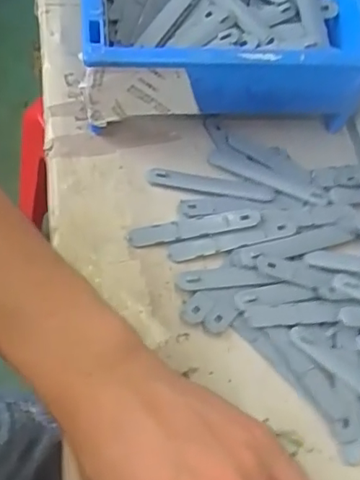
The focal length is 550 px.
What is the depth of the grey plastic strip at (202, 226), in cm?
39.3
